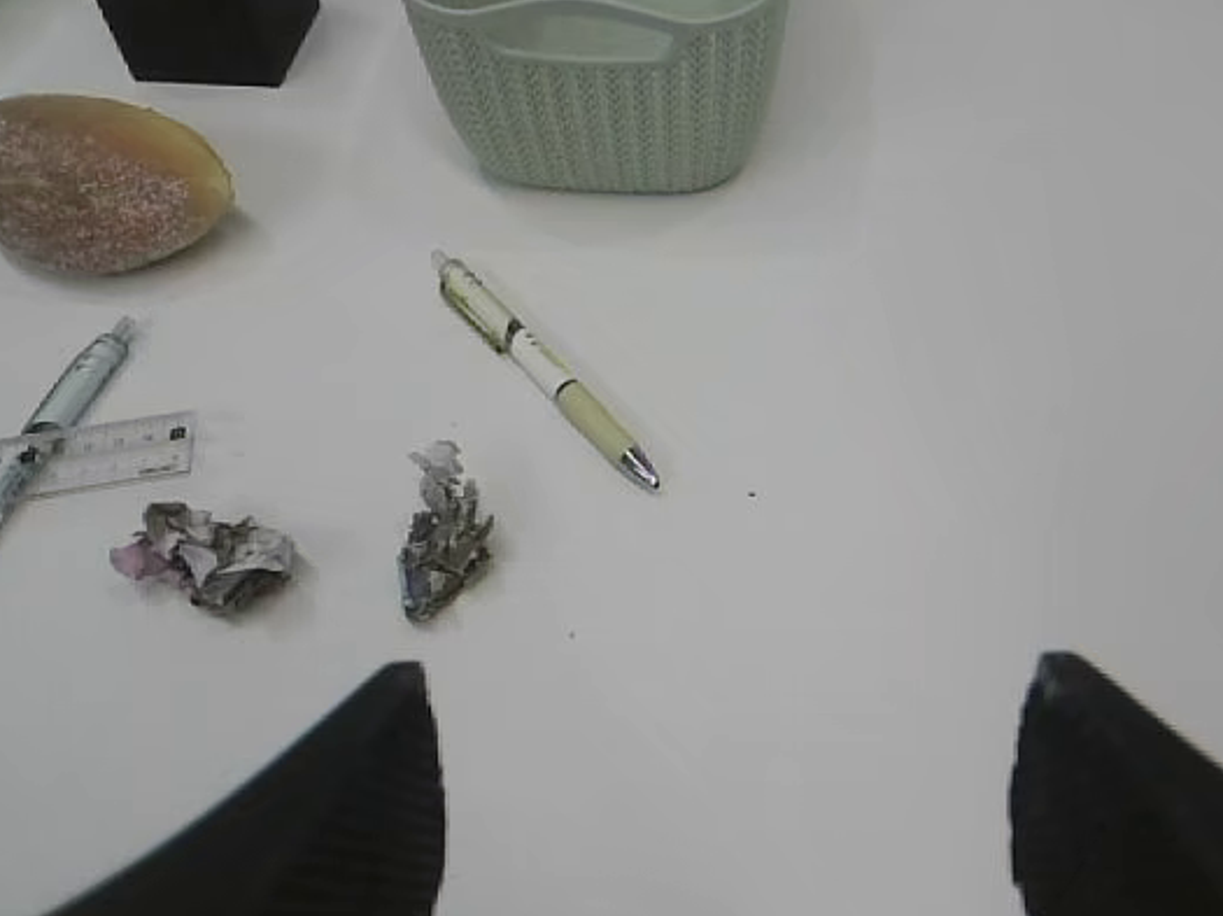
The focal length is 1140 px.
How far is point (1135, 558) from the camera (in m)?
0.383
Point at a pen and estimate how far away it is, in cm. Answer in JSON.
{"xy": [462, 290], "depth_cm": 44.2}
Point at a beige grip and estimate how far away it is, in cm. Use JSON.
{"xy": [585, 413], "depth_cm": 40.7}
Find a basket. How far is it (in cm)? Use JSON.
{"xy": [597, 61], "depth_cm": 42.1}
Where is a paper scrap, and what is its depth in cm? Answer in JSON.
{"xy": [224, 565], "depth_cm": 35.7}
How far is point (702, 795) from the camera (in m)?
0.333
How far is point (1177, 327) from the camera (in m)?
0.445
